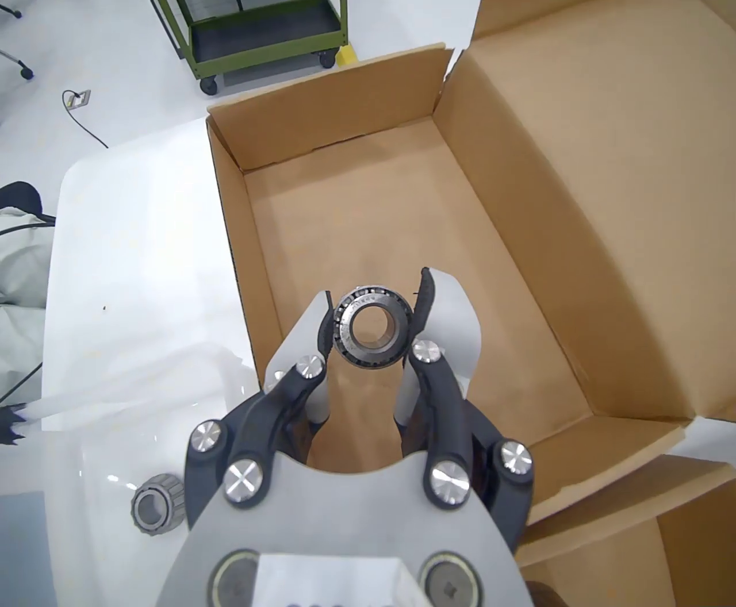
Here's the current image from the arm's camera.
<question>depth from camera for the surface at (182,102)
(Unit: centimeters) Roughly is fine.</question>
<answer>The estimated depth of the surface at (182,102) from the camera is 114 cm.</answer>
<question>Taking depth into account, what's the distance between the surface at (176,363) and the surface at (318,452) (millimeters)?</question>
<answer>In the real scene, the surface at (176,363) and the surface at (318,452) are separated by 135 mm, point to point.</answer>
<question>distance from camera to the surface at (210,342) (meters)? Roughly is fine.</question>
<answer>The surface at (210,342) lies at roughly 0.22 m from the camera.</answer>
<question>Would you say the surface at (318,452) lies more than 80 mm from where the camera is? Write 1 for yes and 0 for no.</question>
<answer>1</answer>
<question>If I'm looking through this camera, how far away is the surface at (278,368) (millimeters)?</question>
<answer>The camera is separated from the surface at (278,368) by 87 mm.</answer>
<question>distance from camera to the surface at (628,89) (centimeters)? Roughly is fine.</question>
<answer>The surface at (628,89) appears at a camera distance of 17 cm.</answer>
